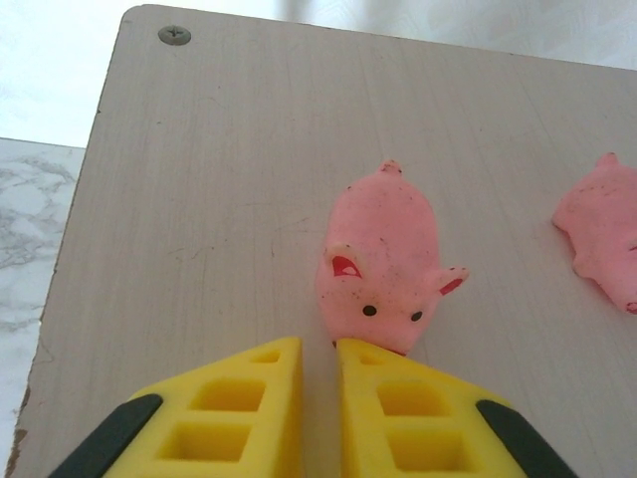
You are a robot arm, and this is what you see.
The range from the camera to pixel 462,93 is one hundred sixty-eight millimetres.
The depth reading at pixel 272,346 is eighty-four millimetres.
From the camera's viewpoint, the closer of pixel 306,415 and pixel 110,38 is pixel 306,415.
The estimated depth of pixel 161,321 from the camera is ninety-six millimetres.
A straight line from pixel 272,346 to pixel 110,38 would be four hundred twenty-four millimetres long.
